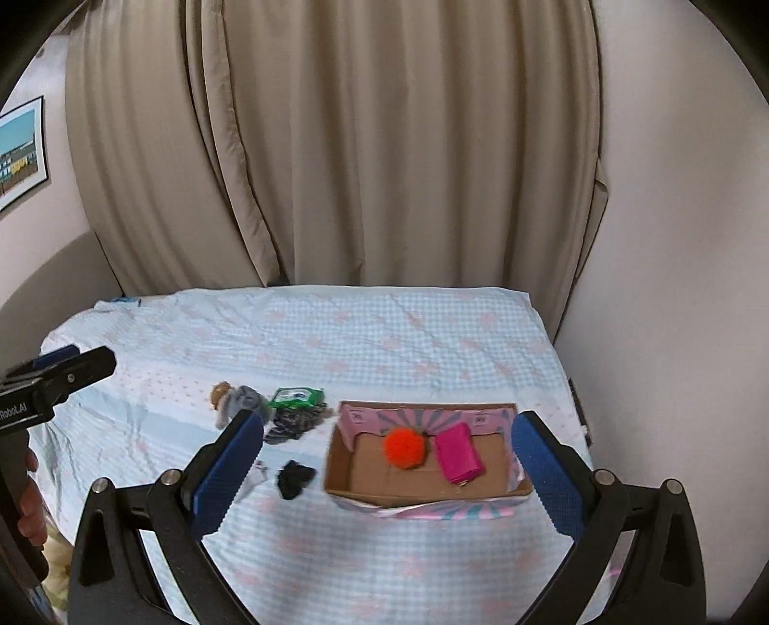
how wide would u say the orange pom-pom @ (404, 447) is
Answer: I'd put it at 0.073 m.
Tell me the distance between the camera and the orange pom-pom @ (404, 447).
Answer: 0.461 m, roughly.
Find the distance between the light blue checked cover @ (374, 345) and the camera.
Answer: Depth: 0.716 m.
